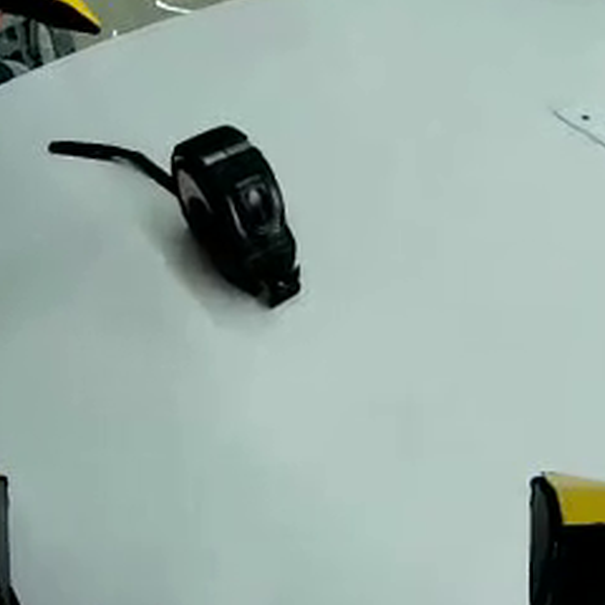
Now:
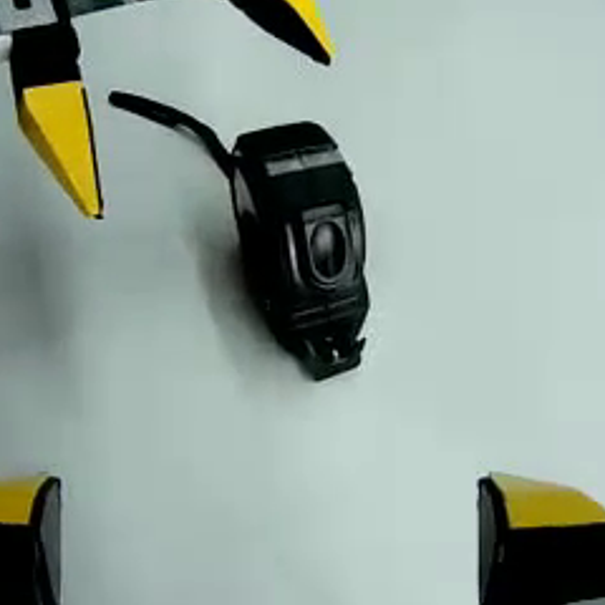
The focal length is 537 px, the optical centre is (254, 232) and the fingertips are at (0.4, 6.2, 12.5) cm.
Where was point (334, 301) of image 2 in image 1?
[271, 243]
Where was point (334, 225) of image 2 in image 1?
[258, 188]
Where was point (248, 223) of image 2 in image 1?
[195, 208]
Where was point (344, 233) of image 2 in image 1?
[266, 193]
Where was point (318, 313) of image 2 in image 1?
[262, 255]
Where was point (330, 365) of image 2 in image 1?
[279, 293]
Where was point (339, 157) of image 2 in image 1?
[250, 144]
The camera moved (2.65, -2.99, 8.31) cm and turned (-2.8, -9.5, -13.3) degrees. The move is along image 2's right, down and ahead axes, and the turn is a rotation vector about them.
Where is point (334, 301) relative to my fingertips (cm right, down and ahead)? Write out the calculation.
Same point in image 1: (271, 243)
Lens distortion: small
Corrected for the turn = (271, 243) rotated by (2.8, 9.5, 13.3) degrees = (361, 231)
Disparity in y = 231 - 301 = -70 px
Pixels from centre = 231 - 232 = -1 px
Depth = (focal length × move down - pixels from centre × move ahead) / disparity = (537 × (-2.99) - (-1) × 8.31) / (-70) = (-1605.63 - (-8.31)) / (-70) = -1597.32 / (-70) = 22.8 cm
Right of the camera = (x - centre x) × depth / focal length = (334 - 254) × 22.8 / 537 = 3.4 cm
Down from the camera = (y - centre y) × depth / focal length = (301 - 232) × 22.8 / 537 = 2.9 cm
From the fingertips = (right, down, depth) - fingertips = (3.4, 2.9, 22.8) - (0.4, 6.2, 12.5) = (3.0, -3.3, 10.3) cm
Between the fingers? no
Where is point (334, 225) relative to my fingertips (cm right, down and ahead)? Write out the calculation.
Same point in image 1: (258, 188)
Lens distortion: small
Corrected for the turn = (258, 188) rotated by (2.8, 9.5, 13.3) degrees = (361, 173)
Disparity in y = 173 - 225 = -52 px
Pixels from centre = 173 - 232 = -59 px
Depth = (focal length × move down - pixels from centre × move ahead) / disparity = (537 × (-2.99) - (-59) × 8.31) / (-52) = (-1605.63 - (-490.29)) / (-52) = -1115.34 / (-52) = 21.4 cm
Right of the camera = (x - centre x) × depth / focal length = (334 - 254) × 21.4 / 537 = 3.2 cm
Down from the camera = (y - centre y) × depth / focal length = (225 - 232) × 21.4 / 537 = -0.3 cm
From the fingertips = (right, down, depth) - fingertips = (3.2, -0.3, 21.4) - (0.4, 6.2, 12.5) = (2.8, -6.5, 8.9) cm
Between the fingers? no
